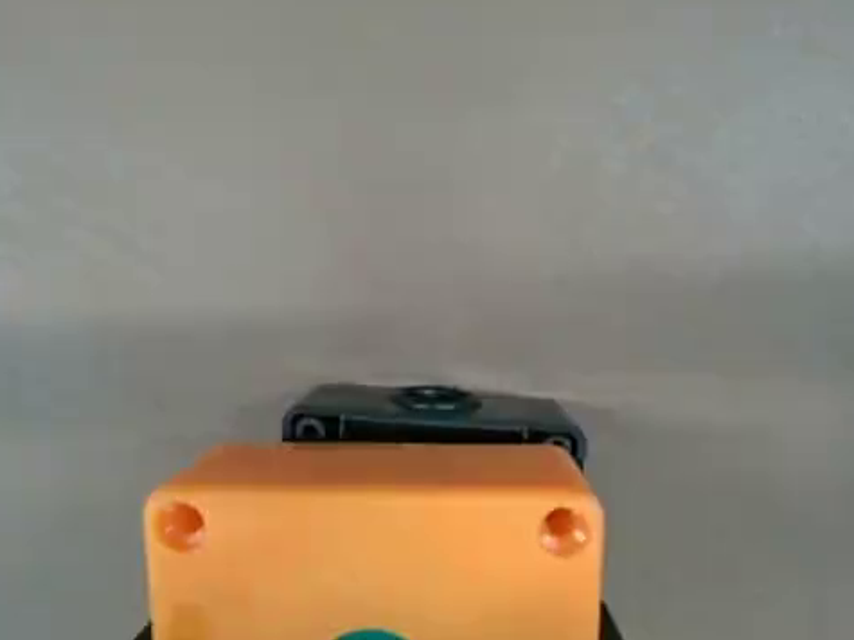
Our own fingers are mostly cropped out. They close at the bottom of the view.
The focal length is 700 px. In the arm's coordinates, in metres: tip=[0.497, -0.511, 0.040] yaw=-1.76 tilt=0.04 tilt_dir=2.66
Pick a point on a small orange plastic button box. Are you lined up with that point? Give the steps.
Small orange plastic button box: at (374, 626)
Going straight down, the gripper lands at: (390, 617)
Error right in the picture: about 0.001 m
Error up in the picture: about 0.018 m
Picture right, in the arm's axes = (cos(yaw), sin(yaw)) = (cos(-1.76), sin(-1.76)) = (-0.188, -0.982)
Picture up, in the arm's axes = (-sin(yaw), cos(yaw)) = (0.982, -0.188)
Move = error right * picture right + error up * picture up = 0.001 * (-0.188, -0.982) + 0.018 * (0.982, -0.188) = (0.017, -0.004) m
Goal = tip + move = (0.497, -0.511) + (0.017, -0.004) = (0.514, -0.515) m
Distance to move = sqrt(0.017^2 + (-0.004)^2) = 0.017 m
Lined up (within 0.02 m)? 0.017 < 0.02, so yes
